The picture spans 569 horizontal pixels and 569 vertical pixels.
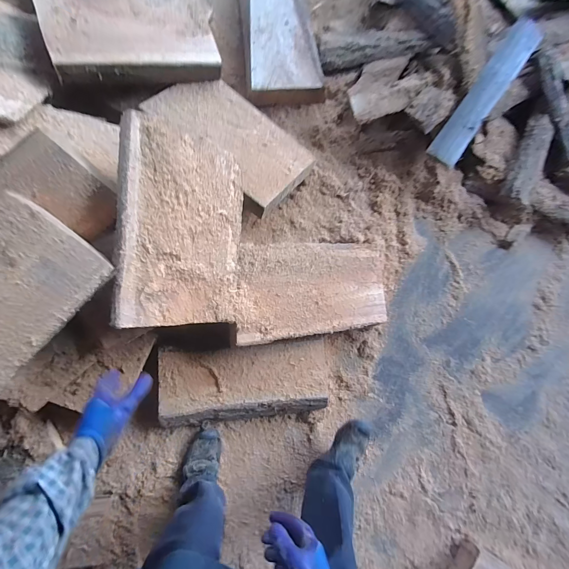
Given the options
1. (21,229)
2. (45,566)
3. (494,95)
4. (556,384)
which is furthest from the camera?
(556,384)

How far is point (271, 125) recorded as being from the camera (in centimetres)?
102.0

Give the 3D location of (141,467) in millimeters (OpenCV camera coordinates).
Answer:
(-442, 566, 910)

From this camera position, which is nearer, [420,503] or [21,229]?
[21,229]

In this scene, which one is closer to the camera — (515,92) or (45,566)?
(45,566)

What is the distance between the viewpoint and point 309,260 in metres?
0.923

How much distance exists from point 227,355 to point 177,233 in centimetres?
40.4

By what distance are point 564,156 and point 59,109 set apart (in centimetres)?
172.0

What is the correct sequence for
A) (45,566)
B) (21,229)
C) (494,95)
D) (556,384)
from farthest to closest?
(556,384) → (494,95) → (21,229) → (45,566)

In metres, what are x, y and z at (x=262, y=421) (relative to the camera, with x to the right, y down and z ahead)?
(-0.073, 0.462, 0.992)

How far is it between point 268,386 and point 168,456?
383mm

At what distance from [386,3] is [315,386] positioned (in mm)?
1412

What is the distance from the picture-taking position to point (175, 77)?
3.077 ft

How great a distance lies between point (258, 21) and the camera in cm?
105.7

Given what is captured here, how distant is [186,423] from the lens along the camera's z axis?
0.900 meters

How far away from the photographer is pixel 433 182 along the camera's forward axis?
110.0cm

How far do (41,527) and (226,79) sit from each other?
1321 mm

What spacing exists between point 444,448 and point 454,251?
71.3cm

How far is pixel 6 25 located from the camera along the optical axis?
819 mm

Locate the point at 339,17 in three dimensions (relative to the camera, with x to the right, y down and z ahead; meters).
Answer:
(0.217, -1.062, 1.166)

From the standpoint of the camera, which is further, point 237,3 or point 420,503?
point 237,3

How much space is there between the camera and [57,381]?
0.802 meters

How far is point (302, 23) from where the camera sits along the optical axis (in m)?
1.075
